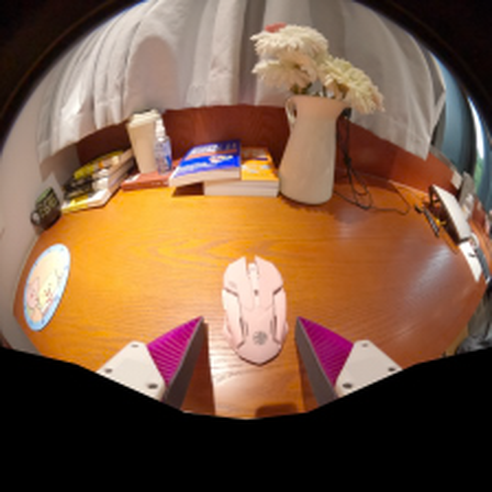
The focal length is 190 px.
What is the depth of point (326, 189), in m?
0.352
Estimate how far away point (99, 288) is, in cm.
21.6
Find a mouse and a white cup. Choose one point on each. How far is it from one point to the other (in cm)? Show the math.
Mouse: at (253, 295), depth: about 18.1 cm
White cup: at (141, 128), depth: about 32.5 cm
Offset in the image plane: about 39.8 cm
Depth offset = 32.5 - 18.1 = 14.4 cm
Total distance = sqrt(offset in the image plane^2 + depth offset^2) = sqrt(39.8^2 + 14.4^2) = 42.3 cm
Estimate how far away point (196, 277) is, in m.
0.243
